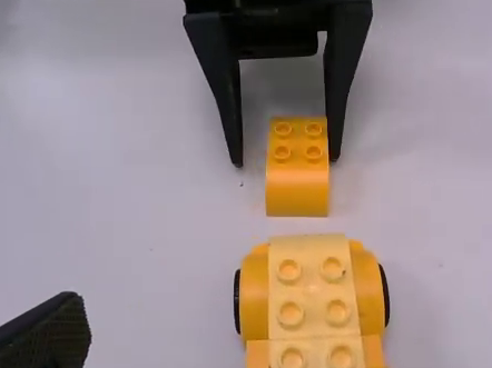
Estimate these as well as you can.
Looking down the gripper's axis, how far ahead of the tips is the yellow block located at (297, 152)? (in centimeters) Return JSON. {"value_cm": 13.0}
